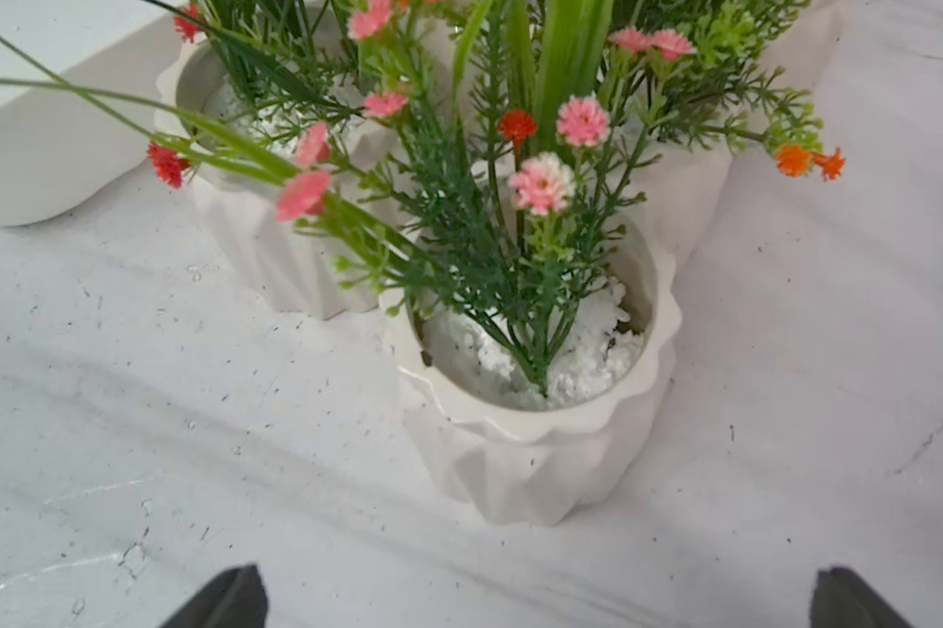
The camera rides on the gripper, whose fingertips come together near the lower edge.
The distance separating the pot seen at (524, 462) from the fingertips is 3 in.
